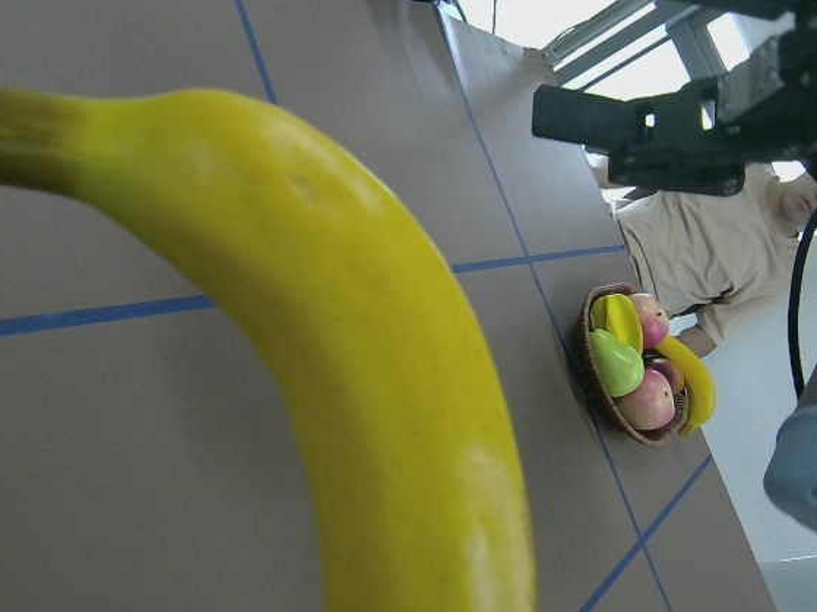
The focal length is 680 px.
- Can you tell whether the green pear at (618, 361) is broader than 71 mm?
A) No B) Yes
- A) No
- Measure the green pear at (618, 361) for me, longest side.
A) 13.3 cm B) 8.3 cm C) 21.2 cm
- B) 8.3 cm
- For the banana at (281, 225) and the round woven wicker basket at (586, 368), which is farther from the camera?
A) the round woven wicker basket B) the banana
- A) the round woven wicker basket
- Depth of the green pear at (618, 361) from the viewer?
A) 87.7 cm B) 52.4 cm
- A) 87.7 cm
